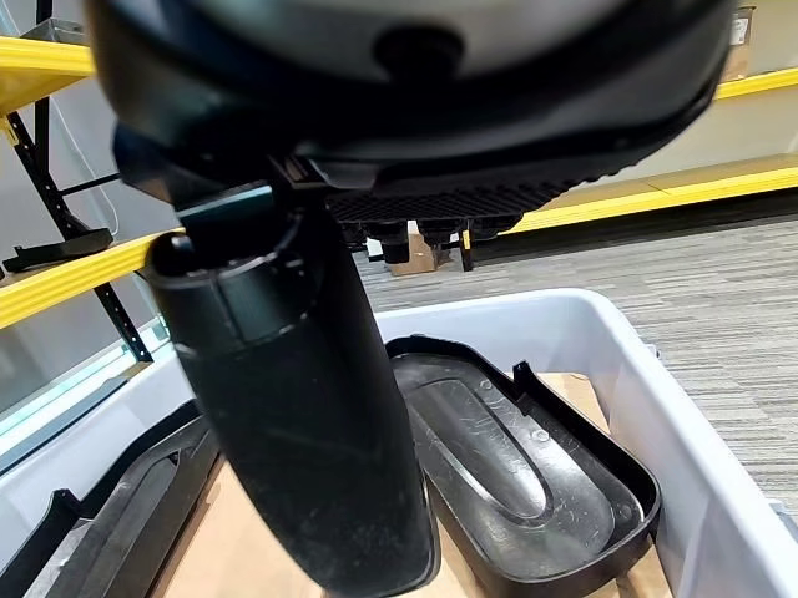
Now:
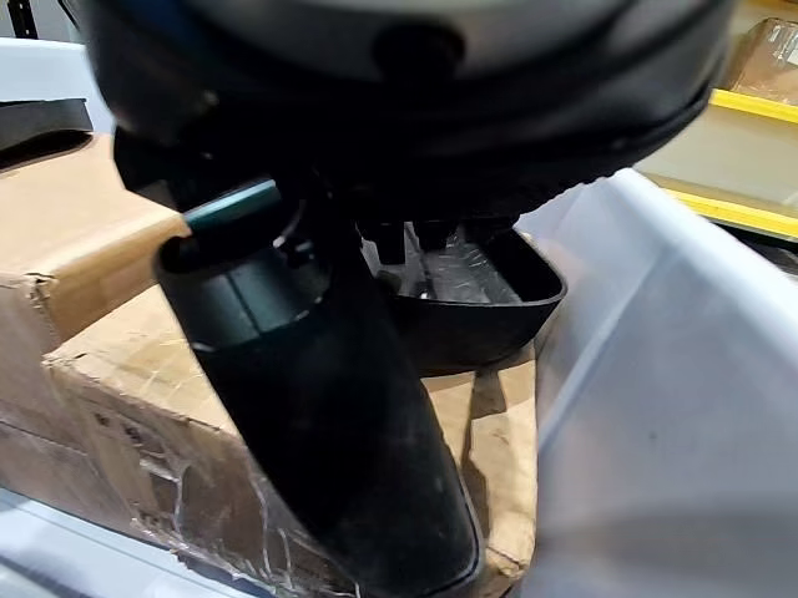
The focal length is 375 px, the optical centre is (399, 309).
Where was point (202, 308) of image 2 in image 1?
on the gripper
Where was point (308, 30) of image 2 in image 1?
on the gripper
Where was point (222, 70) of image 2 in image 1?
on the gripper
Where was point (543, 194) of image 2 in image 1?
on the gripper
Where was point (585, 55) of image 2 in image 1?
on the gripper
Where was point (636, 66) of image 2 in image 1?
on the gripper
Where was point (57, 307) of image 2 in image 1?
out of view
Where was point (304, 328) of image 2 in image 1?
on the gripper
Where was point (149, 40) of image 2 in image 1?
on the gripper
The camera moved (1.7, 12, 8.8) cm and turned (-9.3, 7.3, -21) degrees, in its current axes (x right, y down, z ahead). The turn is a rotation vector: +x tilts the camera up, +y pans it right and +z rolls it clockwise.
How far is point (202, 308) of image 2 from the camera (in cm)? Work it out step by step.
Match in image 1: it moves with the camera, so can't triangulate
Depth by eye ≈ 6.1 cm
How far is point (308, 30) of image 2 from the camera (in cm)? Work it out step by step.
Match in image 1: it moves with the camera, so can't triangulate
Depth by eye ≈ 3.9 cm
